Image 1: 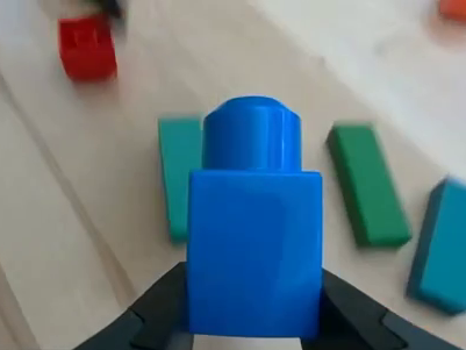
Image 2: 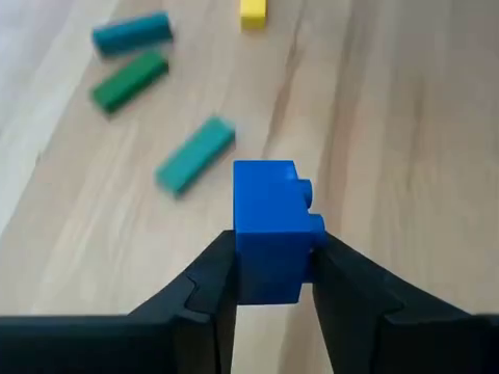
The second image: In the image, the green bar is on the left.
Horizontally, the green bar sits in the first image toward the right.
